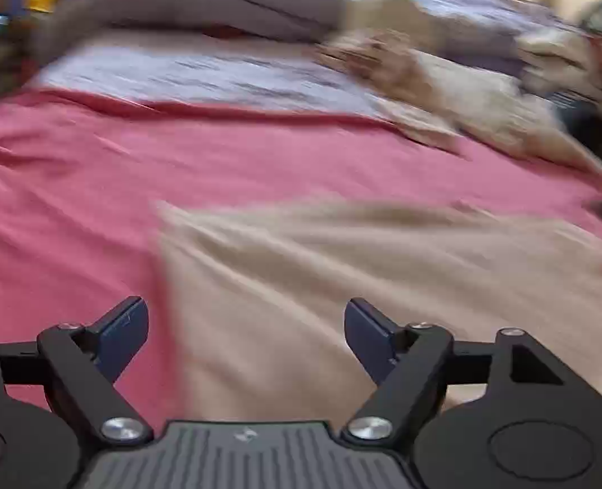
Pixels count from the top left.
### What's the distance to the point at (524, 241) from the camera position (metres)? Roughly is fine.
0.34 m.

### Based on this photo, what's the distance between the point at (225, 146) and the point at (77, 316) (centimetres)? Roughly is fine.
Just about 27 cm.

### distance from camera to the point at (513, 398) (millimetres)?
It's about 67 mm away.

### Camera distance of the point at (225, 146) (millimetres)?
Around 427 mm.

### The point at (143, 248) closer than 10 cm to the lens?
Nope

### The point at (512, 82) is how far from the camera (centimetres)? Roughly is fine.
I'd say 82 cm.

